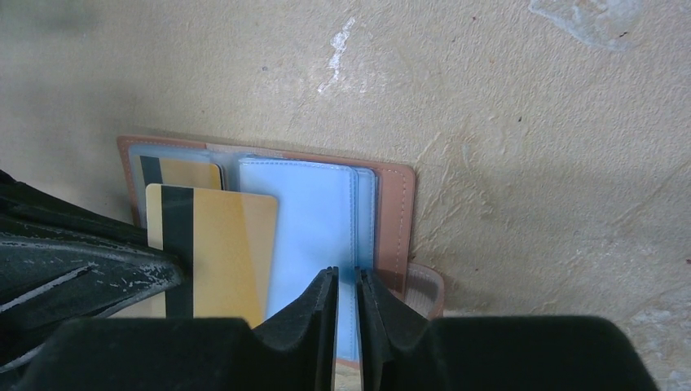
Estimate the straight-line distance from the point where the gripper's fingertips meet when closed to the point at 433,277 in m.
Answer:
0.037

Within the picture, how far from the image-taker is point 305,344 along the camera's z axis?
67 millimetres

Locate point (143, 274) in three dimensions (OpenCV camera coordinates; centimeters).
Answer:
(-8.9, 3.2, 15.0)

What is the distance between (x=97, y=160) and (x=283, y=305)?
148mm

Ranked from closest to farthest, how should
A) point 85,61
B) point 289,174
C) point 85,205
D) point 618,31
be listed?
point 618,31, point 289,174, point 85,61, point 85,205

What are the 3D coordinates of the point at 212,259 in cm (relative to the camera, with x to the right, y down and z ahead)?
(-6.4, 2.7, 16.1)

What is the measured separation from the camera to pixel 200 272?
162 mm

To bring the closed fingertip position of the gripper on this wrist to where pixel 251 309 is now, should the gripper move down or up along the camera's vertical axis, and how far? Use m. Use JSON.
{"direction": "down", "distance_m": 0.027}

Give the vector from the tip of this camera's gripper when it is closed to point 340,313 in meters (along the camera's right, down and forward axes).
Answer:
(-0.004, 0.026, 0.016)

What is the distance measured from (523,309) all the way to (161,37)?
0.201 meters

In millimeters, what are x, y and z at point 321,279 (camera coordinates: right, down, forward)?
(-11, 27, 123)

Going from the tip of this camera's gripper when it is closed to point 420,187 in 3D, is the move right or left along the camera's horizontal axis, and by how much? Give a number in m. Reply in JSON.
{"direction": "right", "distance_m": 0.029}

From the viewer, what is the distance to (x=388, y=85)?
13.3cm

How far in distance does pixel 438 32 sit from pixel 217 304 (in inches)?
5.91

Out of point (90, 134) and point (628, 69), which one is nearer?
point (628, 69)

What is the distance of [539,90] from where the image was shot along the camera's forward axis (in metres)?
0.115

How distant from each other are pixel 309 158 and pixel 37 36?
18.5cm

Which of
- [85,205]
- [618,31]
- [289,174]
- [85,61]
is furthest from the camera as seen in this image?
[85,205]

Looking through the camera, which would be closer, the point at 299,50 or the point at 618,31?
the point at 618,31

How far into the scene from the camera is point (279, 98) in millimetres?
153

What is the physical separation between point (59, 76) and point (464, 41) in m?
0.227

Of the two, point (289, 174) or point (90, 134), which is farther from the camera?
point (90, 134)

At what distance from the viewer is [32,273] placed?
0.450 feet

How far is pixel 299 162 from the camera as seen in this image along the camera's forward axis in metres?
0.152

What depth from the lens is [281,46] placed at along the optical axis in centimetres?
14.5

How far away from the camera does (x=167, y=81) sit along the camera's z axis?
17.4 centimetres

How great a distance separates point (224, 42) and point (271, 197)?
7.2cm
